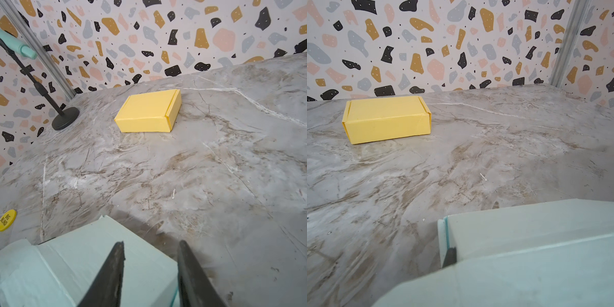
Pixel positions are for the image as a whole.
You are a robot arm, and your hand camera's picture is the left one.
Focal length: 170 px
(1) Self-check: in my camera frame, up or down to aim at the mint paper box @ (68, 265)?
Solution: down
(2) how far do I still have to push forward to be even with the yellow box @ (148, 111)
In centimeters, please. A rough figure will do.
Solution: 35
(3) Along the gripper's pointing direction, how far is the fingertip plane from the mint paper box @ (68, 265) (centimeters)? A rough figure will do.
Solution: 5
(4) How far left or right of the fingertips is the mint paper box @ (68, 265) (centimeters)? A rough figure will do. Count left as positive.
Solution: 9
